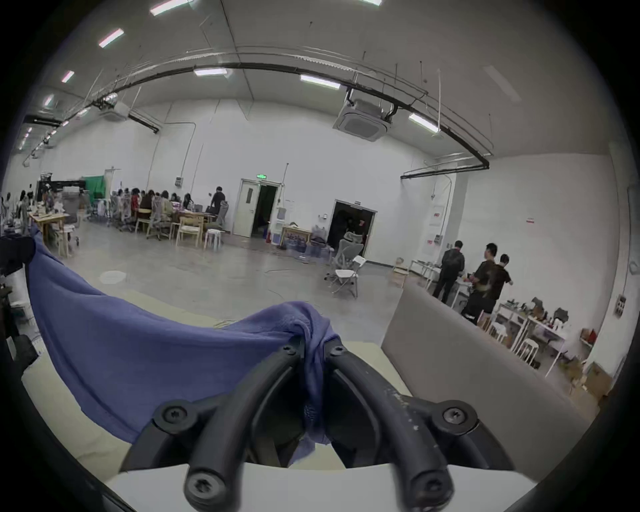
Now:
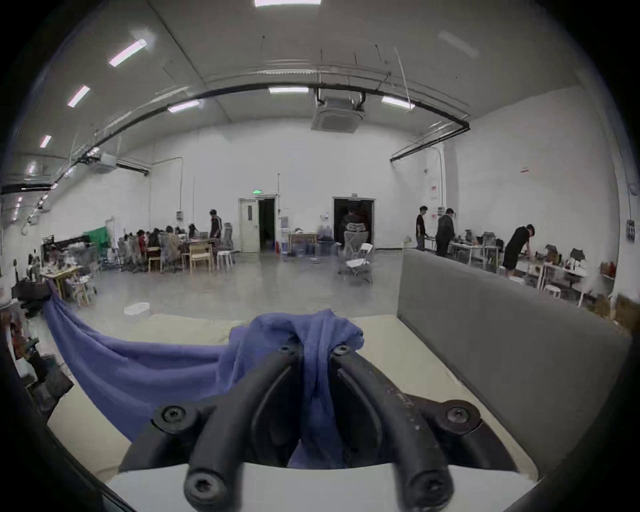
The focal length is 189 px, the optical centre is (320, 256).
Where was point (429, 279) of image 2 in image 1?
[427, 323]
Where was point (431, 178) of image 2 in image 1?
[436, 205]
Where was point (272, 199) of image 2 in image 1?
[275, 187]
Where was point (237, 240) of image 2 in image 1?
[230, 221]
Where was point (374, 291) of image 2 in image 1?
[357, 306]
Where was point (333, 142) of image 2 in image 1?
[349, 145]
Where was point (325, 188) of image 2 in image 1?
[331, 189]
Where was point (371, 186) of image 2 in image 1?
[375, 198]
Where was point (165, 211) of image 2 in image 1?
[166, 174]
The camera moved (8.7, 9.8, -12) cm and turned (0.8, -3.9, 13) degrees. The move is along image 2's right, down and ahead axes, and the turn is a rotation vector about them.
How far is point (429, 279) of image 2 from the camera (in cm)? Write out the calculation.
Match in image 1: (427, 323)
Lens distortion: too large to triangulate
Estimated depth ≈ 95.2 cm
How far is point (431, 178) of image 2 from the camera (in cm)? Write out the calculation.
Match in image 1: (436, 205)
Lens distortion: too large to triangulate
Estimated depth ≈ 656.8 cm
